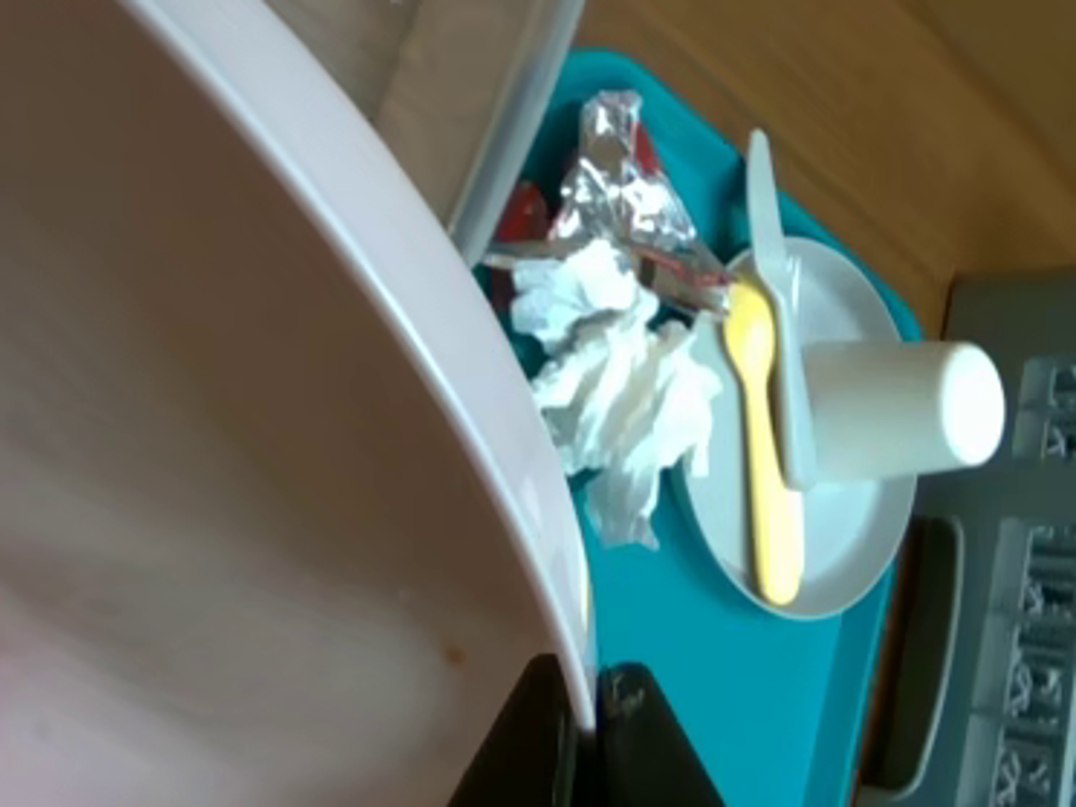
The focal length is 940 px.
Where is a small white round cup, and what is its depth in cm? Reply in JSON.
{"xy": [909, 409], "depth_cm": 43.3}
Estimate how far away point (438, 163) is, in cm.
36.5
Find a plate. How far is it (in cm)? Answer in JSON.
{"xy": [857, 513], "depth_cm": 50.4}
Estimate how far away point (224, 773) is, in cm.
13.8
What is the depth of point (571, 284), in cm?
34.1
